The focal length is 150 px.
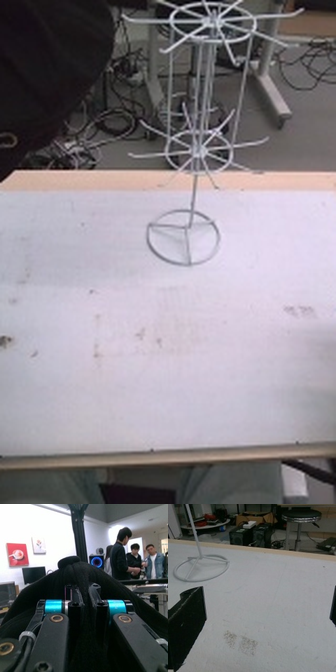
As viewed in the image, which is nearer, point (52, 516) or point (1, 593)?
point (1, 593)

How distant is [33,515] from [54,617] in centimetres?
399.6

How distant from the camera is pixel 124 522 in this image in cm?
584.5

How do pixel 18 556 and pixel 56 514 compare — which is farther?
pixel 56 514

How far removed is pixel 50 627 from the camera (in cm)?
6.5

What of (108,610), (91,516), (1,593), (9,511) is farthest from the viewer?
(91,516)

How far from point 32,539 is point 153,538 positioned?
172.85 inches

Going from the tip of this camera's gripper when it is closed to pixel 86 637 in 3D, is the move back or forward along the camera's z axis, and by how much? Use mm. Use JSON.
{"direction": "back", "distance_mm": 29}

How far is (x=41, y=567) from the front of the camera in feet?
11.59

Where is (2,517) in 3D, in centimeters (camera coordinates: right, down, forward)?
(-163.9, -141.9, 287.3)

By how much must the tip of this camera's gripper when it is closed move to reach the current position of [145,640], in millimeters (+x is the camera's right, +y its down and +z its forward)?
(27, 13, -52)

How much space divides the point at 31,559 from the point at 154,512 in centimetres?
451.3

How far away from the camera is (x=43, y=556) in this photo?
3.66 metres

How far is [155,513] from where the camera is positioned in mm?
5407

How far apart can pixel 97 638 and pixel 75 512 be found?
1.57 metres

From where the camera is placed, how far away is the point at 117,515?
5738 mm

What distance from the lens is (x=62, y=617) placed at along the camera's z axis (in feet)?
0.24

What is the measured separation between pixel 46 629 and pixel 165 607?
9.814 feet

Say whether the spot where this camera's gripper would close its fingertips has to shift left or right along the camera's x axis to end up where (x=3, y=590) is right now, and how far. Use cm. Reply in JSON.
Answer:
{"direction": "left", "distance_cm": 99.9}

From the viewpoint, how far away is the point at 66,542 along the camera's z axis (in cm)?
433.1

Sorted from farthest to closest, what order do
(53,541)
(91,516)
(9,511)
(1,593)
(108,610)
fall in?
(91,516) > (53,541) > (9,511) > (1,593) > (108,610)

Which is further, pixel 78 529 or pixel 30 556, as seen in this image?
pixel 30 556

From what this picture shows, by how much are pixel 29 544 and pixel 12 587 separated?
71.57 inches

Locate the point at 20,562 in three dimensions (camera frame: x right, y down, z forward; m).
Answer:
(-1.383, -0.558, 3.179)

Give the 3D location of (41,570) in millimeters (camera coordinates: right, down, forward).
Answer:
(-1011, -425, 3527)

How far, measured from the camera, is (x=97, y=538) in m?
5.38

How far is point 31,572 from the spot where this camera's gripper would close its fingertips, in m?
3.42
